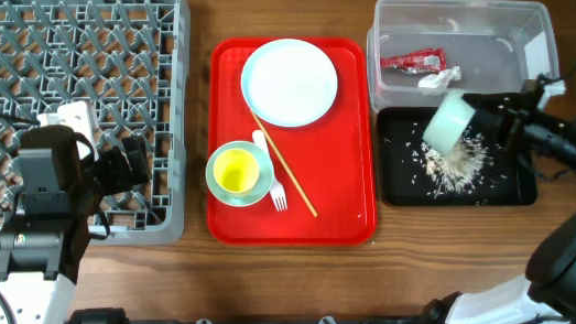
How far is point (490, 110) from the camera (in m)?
0.752
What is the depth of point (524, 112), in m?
0.701
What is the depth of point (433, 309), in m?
0.711
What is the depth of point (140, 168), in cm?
68.3
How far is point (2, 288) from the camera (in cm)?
48.1
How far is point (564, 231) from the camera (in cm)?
48.9
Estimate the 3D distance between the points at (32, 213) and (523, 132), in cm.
66.5
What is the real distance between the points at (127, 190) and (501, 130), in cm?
54.7
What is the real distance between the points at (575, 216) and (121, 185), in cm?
52.3
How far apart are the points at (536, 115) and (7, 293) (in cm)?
71.4
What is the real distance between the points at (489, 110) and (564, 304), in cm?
34.7
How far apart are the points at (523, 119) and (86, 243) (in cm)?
60.3
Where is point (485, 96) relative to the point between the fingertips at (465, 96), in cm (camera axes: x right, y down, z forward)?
2.5, 0.2, -1.4
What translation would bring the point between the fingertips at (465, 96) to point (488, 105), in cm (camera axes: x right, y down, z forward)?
3.3, 1.5, -0.8
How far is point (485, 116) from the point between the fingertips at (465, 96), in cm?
5.1
